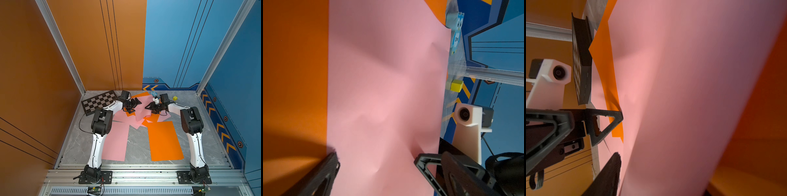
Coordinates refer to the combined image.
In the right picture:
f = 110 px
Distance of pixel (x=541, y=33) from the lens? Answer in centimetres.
approx. 44.9 centimetres
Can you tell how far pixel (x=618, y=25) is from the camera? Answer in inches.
approx. 6.0 inches
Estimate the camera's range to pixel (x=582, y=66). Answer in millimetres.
approx. 260 millimetres
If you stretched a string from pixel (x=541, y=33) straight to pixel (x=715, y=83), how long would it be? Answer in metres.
approx. 0.728 metres
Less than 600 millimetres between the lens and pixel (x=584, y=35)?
yes
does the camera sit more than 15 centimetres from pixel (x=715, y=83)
no
